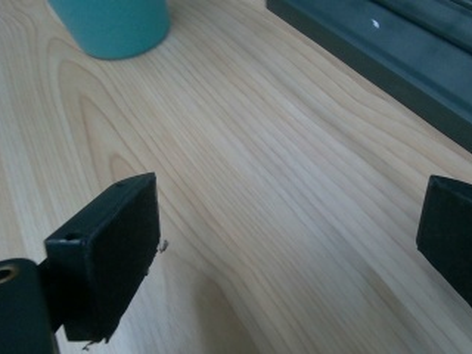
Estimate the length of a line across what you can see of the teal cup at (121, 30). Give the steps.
Real span ≈ 5.6 cm
Edges: (68, 30), (168, 30)
Span in pixels = 168 − 68 = 100 px
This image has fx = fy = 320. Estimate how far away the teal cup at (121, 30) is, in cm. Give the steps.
Depth = focal length × real span ÷ span in pixels = 320 × 5.6 ÷ 100 = 17.9 cm
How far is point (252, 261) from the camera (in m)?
0.122
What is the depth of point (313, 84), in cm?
17.3
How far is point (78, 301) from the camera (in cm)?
6.2
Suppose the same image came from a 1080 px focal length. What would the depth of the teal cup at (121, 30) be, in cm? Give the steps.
Depth = focal length × real span ÷ span in pixels = 1080 × 5.6 ÷ 100 = 60.5 cm
